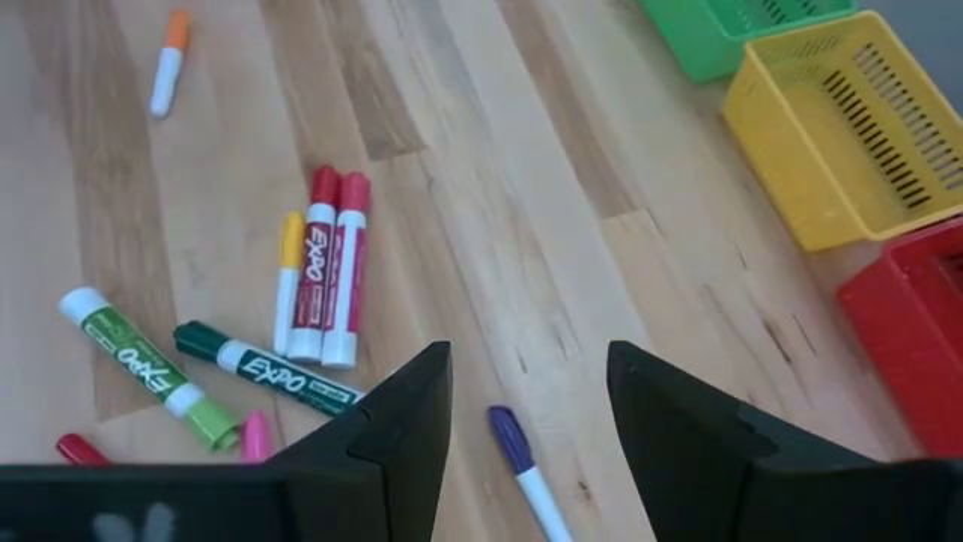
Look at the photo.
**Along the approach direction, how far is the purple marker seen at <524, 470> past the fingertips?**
111 millimetres

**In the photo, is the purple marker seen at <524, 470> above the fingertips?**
no

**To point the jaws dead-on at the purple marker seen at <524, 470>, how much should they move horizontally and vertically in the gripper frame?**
right by 11 millimetres, then down by 134 millimetres

